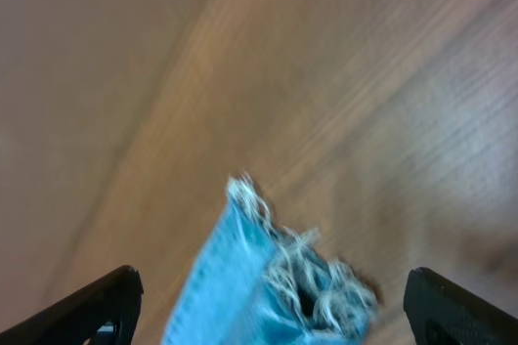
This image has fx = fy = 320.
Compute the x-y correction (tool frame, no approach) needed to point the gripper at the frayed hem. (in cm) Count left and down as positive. [-3, 8]
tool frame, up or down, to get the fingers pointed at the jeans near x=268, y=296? down
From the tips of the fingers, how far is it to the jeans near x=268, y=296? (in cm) 14
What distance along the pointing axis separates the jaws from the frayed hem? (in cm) 8
